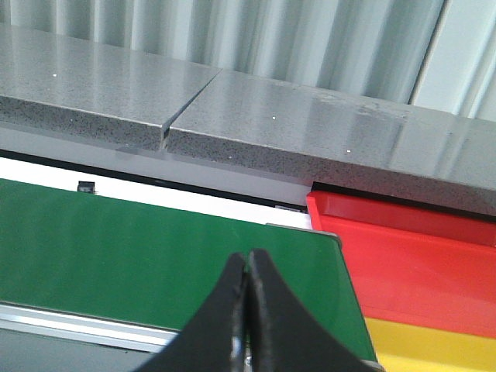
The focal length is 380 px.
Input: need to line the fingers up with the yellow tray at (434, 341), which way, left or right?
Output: Right
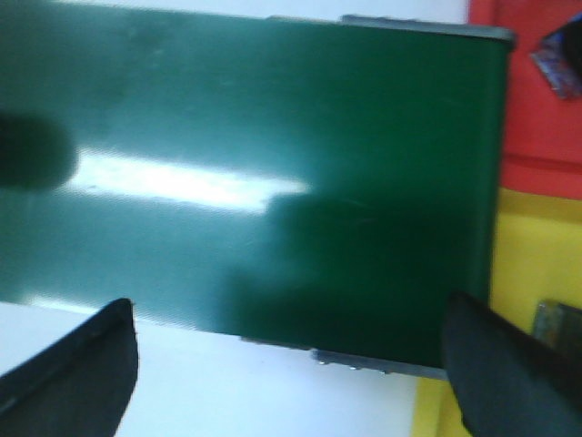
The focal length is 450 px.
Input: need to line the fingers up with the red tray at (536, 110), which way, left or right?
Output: Right
